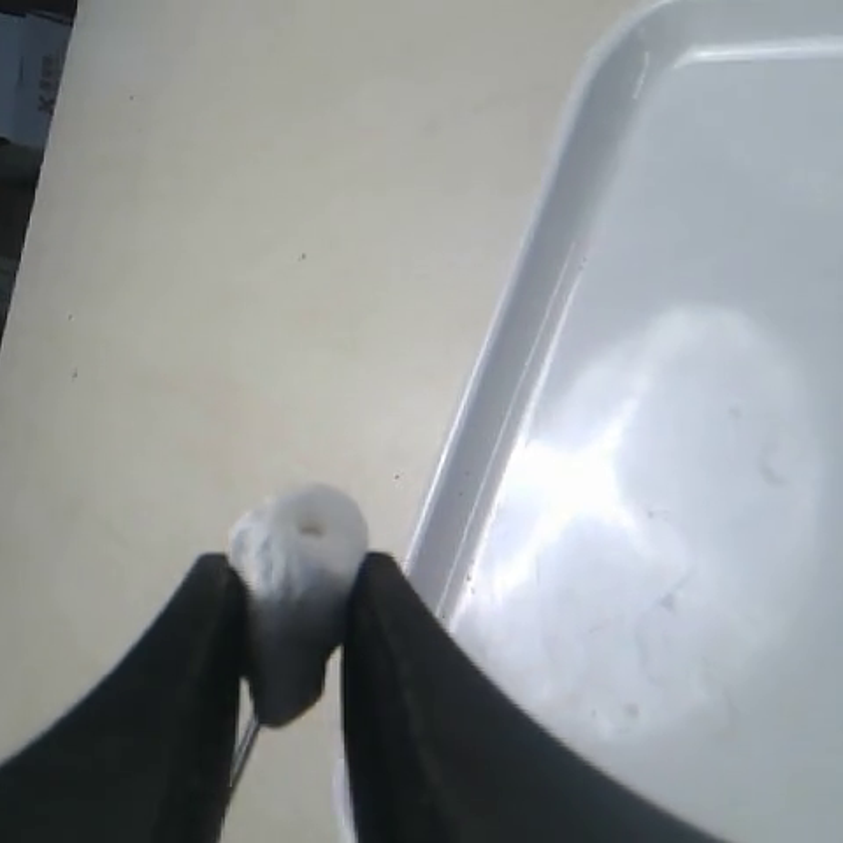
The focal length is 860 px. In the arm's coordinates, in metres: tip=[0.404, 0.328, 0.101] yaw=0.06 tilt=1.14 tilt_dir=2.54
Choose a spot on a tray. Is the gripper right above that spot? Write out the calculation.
Tray: pixel (640, 545)
Spot straight below the gripper: (769, 617)
Error right in the picture ≈ -0.029 m
Error up in the picture ≈ 0.016 m
Picture right, in the arm's axes = (cos(yaw), sin(yaw)) = (cos(0.06), sin(0.06)) = (0.998, 0.060)
Picture up, in the arm's axes = (-sin(yaw), cos(yaw)) = (-0.060, 0.998)
Move = error right * picture right + error up * picture up = -0.029 * (0.998, 0.060) + 0.016 * (-0.060, 0.998) = (-0.030, 0.014) m
Goal = tip + move = (0.404, 0.328) + (-0.030, 0.014) = (0.374, 0.342) m
Length of the move = sqrt((-0.030)^2 + 0.014^2) = 0.033 m
Lined up (within 0.02 m)? 0.033 >= 0.02, so no
